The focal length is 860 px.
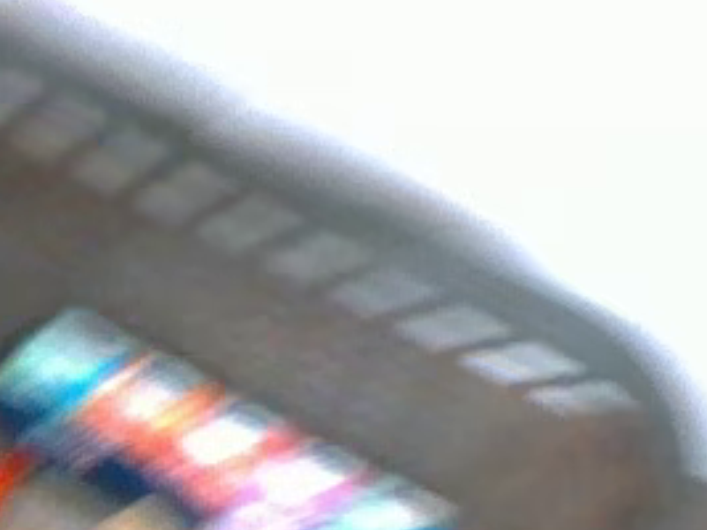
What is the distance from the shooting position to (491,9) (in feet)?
1.479

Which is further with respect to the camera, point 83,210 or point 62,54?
point 83,210

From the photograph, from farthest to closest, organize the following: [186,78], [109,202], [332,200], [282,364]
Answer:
[186,78] → [282,364] → [109,202] → [332,200]

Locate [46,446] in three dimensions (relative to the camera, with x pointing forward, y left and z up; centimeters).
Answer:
(50.0, 17.0, -10.1)

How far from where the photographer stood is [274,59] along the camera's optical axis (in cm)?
56.0

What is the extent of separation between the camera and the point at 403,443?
49.8 cm

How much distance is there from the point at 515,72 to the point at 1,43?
261 mm

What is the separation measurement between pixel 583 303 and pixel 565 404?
0.247 feet

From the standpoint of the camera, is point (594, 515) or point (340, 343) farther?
point (340, 343)

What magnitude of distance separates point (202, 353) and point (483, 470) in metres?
0.184

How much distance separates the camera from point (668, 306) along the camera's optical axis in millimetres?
544

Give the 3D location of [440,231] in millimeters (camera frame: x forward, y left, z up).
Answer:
(371, -39, 14)

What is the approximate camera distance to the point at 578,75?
0.453m

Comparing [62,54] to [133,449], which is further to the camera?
[133,449]

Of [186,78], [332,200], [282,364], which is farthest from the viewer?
[186,78]

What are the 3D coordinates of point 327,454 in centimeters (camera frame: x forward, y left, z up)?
(51.1, 1.4, -11.1)

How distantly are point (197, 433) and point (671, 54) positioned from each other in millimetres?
335

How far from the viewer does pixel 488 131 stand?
0.513m

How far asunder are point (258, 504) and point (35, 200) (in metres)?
0.206

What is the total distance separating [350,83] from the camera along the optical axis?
54.2 cm

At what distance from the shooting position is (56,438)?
1.650ft

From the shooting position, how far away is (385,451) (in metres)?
0.508

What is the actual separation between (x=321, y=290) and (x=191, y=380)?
0.130 m
